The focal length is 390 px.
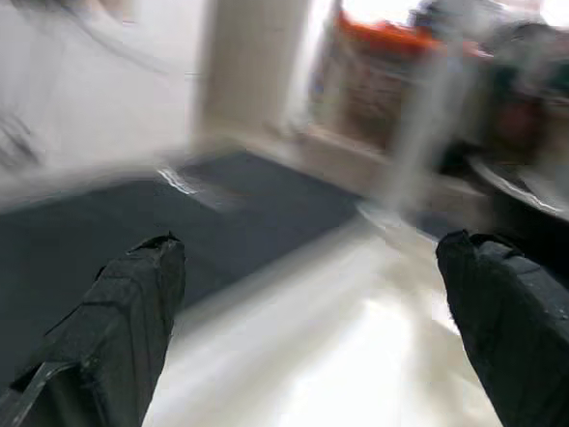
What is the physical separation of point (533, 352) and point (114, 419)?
7.3cm

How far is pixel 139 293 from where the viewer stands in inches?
2.89

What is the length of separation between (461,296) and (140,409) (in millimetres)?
74

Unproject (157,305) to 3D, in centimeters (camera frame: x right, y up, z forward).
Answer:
(-2.7, -2.0, 8.2)

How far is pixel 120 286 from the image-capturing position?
0.237ft

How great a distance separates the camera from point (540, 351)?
0.067m

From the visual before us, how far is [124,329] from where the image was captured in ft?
0.220

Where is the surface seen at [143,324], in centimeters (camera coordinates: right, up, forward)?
(-2.7, -2.1, 7.4)

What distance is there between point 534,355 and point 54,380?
77 mm

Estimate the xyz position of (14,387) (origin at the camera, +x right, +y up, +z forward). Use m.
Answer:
(-0.038, -0.025, 0.055)

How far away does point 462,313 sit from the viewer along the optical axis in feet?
0.303

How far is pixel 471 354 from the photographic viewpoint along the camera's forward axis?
0.089 meters

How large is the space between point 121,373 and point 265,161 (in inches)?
29.85

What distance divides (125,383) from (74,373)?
0.013 meters

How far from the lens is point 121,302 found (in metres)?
0.068

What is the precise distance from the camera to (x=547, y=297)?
71mm

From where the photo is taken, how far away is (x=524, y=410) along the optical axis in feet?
0.236
